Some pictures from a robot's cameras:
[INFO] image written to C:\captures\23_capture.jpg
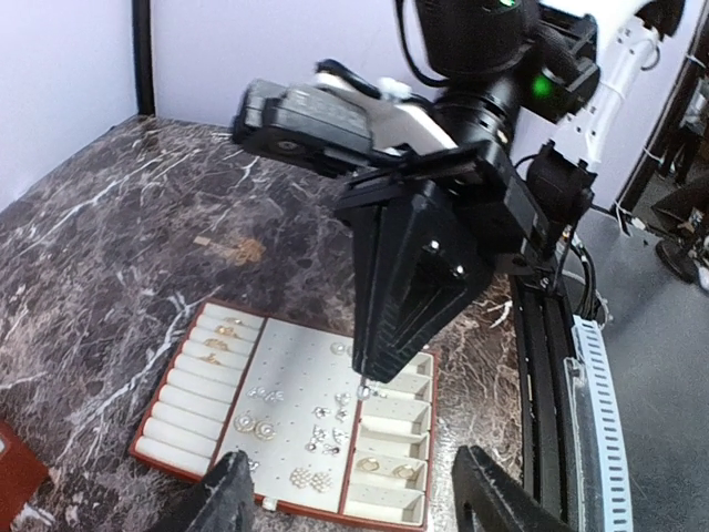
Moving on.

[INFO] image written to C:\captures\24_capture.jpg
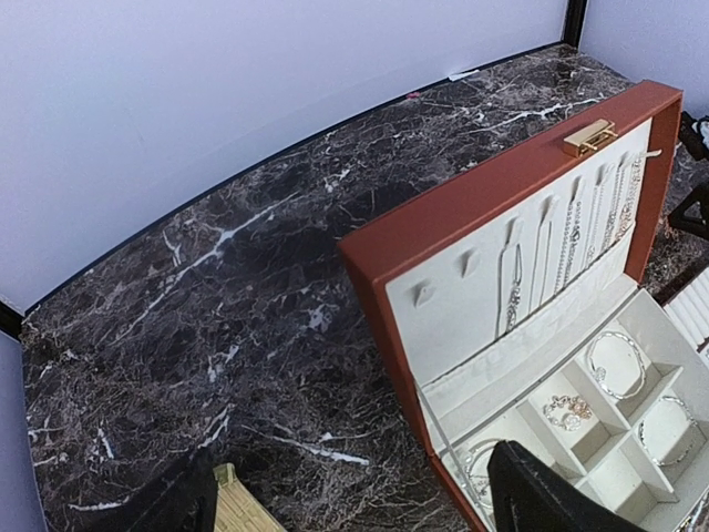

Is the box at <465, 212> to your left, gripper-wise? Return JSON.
{"result": false}

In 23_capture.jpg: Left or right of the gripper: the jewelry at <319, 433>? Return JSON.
{"result": "left"}

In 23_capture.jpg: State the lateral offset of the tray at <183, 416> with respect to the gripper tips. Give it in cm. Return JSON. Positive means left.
{"left_cm": 12.1}

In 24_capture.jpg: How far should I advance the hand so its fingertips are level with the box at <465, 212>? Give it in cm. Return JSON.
{"result_cm": 6.1}

